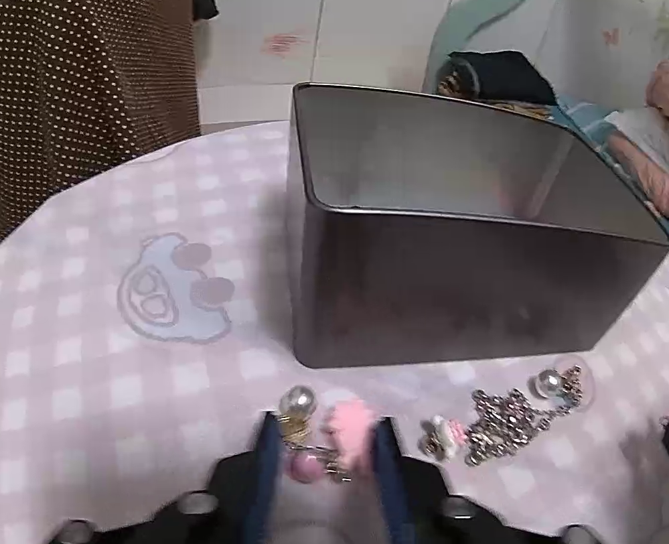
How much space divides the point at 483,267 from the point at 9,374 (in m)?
0.176

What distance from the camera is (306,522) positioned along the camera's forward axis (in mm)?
104

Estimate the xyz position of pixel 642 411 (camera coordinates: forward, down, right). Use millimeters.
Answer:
(143, 58, 144)

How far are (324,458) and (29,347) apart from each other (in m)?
0.125

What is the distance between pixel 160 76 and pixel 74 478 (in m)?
0.697

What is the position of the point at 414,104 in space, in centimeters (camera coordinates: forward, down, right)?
(17.0, -7.5, 3.5)

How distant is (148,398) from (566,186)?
21.6 cm

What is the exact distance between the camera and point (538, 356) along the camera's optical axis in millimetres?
159

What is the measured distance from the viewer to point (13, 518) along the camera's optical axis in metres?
0.084

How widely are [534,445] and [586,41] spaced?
1673mm

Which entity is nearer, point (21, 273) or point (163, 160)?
point (21, 273)

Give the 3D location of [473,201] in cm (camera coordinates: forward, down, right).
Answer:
(21.4, -3.9, 7.5)

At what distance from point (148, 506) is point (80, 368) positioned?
0.197 feet

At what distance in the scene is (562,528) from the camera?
10.5cm

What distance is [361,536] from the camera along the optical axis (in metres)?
0.102

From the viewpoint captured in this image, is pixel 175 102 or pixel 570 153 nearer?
pixel 570 153

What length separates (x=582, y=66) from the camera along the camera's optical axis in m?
1.248

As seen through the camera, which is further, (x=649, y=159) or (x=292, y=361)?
(x=649, y=159)

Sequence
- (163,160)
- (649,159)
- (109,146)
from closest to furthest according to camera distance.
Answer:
(163,160) < (109,146) < (649,159)

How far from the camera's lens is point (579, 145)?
176 millimetres

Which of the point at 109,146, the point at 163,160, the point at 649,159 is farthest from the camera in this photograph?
the point at 649,159

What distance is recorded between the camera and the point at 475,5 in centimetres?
106.9

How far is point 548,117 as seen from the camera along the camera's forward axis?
114.6 centimetres
